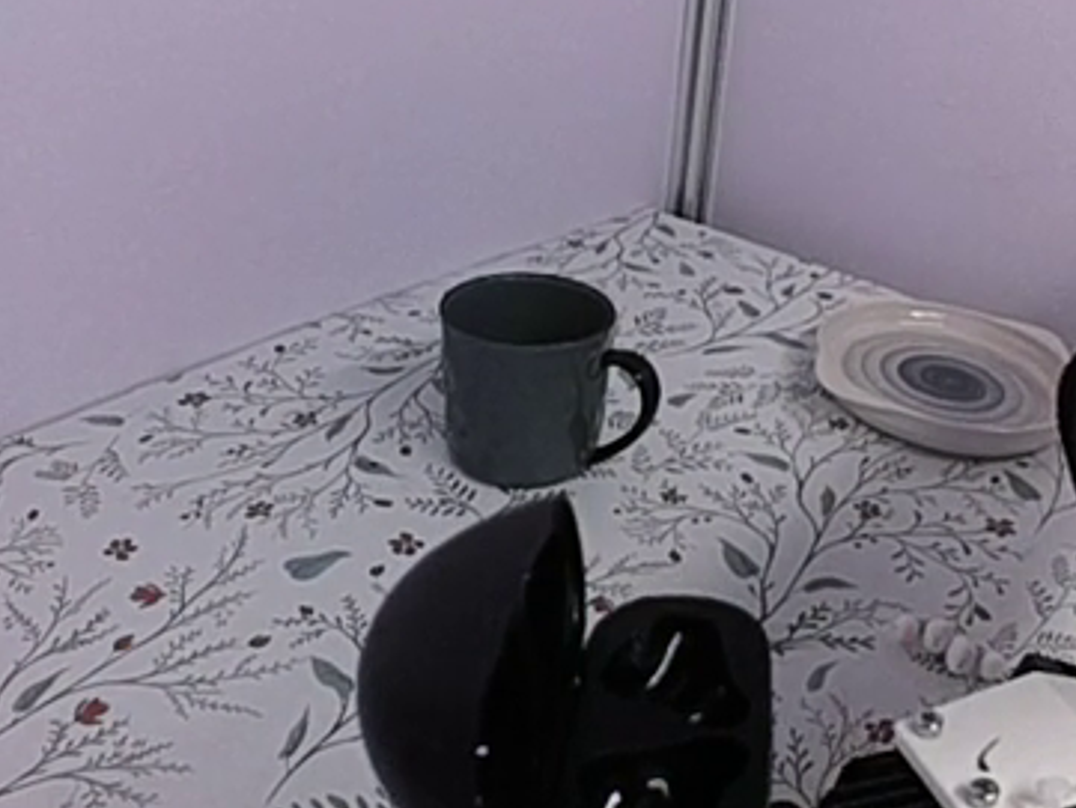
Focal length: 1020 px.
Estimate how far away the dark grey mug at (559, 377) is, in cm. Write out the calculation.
Physical span ≈ 10.7 cm
Endpoints: (444, 386), (655, 371)
Span in the image = sqrt((655 - 444)^2 + (386 - 371)^2) = 212 px
Depth = focal length * physical span / span in the image = 1020 * 10.7 / 212 = 51.5 cm
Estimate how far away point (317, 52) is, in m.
0.597
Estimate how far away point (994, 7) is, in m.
0.732
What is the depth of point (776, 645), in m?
0.436
